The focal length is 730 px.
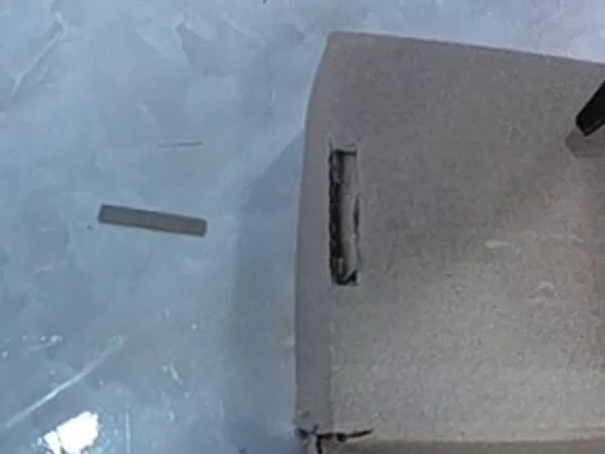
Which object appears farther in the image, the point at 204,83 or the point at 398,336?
the point at 204,83

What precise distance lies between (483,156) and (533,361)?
0.156 feet

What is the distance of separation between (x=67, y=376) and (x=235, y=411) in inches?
1.82

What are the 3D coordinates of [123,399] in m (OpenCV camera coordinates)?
(-0.047, 0.046, 0.186)

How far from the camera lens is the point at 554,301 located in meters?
0.157

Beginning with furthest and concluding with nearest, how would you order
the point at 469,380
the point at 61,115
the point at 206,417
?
the point at 61,115
the point at 206,417
the point at 469,380

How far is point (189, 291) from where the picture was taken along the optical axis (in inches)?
7.81

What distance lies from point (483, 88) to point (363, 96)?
0.100ft

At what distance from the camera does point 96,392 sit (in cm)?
18.6

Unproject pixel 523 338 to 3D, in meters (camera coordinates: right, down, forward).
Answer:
(0.048, 0.023, 0.153)

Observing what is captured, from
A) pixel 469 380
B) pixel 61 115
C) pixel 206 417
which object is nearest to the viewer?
pixel 469 380

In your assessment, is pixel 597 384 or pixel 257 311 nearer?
pixel 597 384

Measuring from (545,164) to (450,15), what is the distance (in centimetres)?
9.3

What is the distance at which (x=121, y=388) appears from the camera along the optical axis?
18.7cm

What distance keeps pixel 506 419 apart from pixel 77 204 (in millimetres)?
129

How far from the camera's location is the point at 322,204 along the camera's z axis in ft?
0.532

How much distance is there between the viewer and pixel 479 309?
0.154m

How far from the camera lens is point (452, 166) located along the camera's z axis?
16.5 cm

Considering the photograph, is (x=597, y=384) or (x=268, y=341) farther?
(x=268, y=341)

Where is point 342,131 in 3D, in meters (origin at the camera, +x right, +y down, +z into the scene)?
(0.009, -0.022, 0.166)

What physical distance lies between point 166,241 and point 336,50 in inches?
2.80

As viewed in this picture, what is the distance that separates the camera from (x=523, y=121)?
17.1 centimetres

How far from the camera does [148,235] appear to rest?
20.2cm
